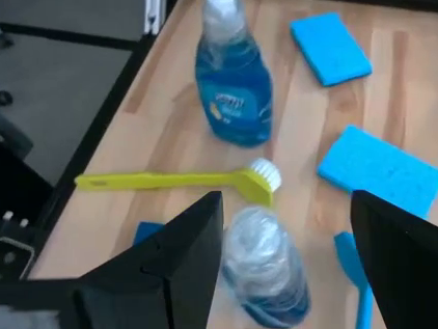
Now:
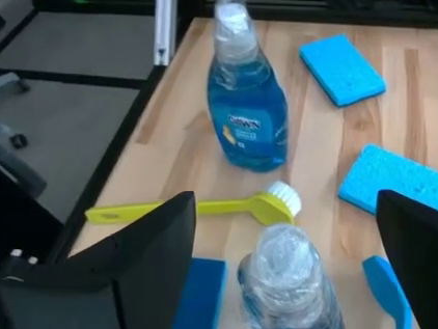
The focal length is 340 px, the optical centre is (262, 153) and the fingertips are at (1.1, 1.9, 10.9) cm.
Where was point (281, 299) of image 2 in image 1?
[251, 272]
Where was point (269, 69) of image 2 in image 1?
[256, 50]
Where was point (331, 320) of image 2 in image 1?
[297, 288]
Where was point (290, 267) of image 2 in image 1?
[259, 244]
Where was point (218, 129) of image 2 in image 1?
[205, 104]
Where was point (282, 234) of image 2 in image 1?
[254, 215]
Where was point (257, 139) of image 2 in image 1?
[242, 116]
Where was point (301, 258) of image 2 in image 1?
[270, 237]
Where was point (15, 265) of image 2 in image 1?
[6, 228]
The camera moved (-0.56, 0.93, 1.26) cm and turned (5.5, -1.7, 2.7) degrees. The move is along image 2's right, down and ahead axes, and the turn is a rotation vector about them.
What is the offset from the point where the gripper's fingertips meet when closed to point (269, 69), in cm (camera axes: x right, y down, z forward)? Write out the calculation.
In image 1: (256, 50)
Lens distortion: small
Without the rotation = (256, 50) rotated by (-5.5, 1.7, -2.7) degrees = (262, 85)
Disparity in y = 85 - 69 = 16 px
Pixels from centre = 85 - 153 = -68 px
Depth = (focal length * move down - pixels from centre * move ahead) / disparity = (340 * 0.93 - (-68) * 1.26) / 16 = (316.2 - (-85.68)) / 16 = 401.88 / 16 = 25.1 cm
Right of the camera = (x - centre x) * depth / focal length = (269 - 262) * 25.1 / 340 = 0.5 cm
Down from the camera = (y - centre y) * depth / focal length = (69 - 153) * 25.1 / 340 = -6.2 cm
From the fingertips = (right, down, depth) - fingertips = (0.5, -6.2, 25.1) - (1.1, 1.9, 10.9) = (-0.6, -8.1, 14.2) cm
Between the fingers? no
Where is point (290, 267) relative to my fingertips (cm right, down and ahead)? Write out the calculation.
In image 1: (259, 244)
Lens distortion: small
Without the rotation = (259, 244) rotated by (-5.5, 1.7, -2.7) degrees = (274, 280)
Disparity in x = 274 - 290 = -16 px
Pixels from centre = 274 - 262 = 12 px
Depth = (focal length * move right - pixels from centre * move ahead) / disparity = (340 * (-0.56) - 12 * 1.26) / (-16) = (-190.4 - 15.12) / (-16) = -205.52 / (-16) = 12.8 cm
Right of the camera = (x - centre x) * depth / focal length = (290 - 262) * 12.8 / 340 = 1.1 cm
Down from the camera = (y - centre y) * depth / focal length = (267 - 153) * 12.8 / 340 = 4.3 cm
From the fingertips = (right, down, depth) - fingertips = (1.1, 4.3, 12.8) - (1.1, 1.9, 10.9) = (0.0, 2.4, 1.9) cm
Between the fingers? no
